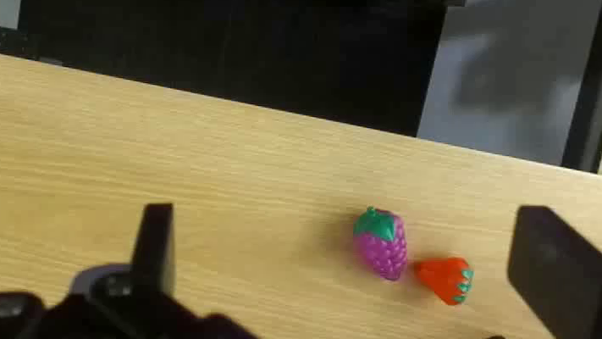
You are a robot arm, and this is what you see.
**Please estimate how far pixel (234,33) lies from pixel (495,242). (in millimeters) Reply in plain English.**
Measured in 3D, the distance from pixel (234,33) to pixel (495,242) is 819 millimeters.

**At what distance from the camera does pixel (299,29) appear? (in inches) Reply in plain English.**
From the lens, pixel (299,29) is about 52.4 inches away.

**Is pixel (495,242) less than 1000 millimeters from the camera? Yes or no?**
yes

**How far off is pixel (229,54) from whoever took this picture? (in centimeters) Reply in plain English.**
Pixel (229,54) is at a depth of 131.0 centimeters.

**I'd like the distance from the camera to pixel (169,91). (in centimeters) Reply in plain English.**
The camera sees pixel (169,91) at a depth of 55.8 centimeters.

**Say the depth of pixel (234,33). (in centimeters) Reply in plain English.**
In this image, the depth of pixel (234,33) is roughly 130.3 centimeters.

